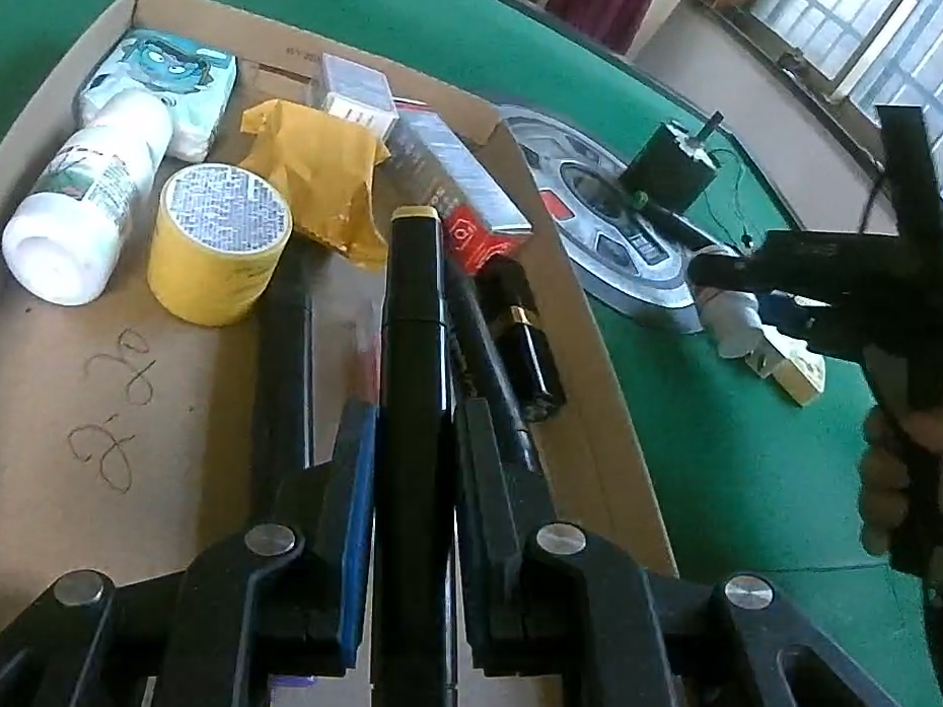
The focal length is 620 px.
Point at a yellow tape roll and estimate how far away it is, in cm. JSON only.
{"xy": [221, 233], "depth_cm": 16.0}
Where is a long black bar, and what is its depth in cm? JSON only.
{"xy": [413, 605], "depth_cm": 8.6}
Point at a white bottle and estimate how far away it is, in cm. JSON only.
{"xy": [63, 238], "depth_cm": 13.9}
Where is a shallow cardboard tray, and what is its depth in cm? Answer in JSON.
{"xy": [35, 439], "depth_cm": 12.9}
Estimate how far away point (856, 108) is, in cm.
126.1
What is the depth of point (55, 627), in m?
0.056
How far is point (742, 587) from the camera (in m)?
0.062
